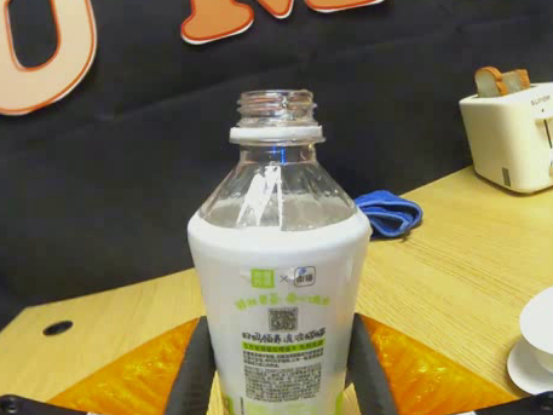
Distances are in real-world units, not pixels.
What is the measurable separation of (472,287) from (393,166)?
1.275 ft

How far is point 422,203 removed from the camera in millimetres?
608

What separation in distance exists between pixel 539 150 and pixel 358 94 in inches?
12.14

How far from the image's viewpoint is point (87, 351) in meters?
0.415

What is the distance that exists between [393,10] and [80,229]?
684 mm

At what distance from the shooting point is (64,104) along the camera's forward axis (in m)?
0.527

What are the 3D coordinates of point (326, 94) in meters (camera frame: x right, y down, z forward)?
(0.079, -0.201, 0.586)

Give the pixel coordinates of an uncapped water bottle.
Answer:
[278,295]

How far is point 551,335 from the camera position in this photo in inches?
6.05

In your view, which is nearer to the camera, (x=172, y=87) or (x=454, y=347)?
(x=454, y=347)

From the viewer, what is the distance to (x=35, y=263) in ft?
1.961

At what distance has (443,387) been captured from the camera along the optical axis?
9.1 cm

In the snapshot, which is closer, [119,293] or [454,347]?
[454,347]

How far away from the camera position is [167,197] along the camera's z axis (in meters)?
0.600

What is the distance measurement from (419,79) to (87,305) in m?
0.712

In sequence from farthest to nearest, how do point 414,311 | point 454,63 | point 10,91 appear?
point 454,63
point 10,91
point 414,311

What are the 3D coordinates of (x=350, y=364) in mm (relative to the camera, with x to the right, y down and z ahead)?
(26, 65, 128)

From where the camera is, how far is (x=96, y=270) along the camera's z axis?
62.2 centimetres
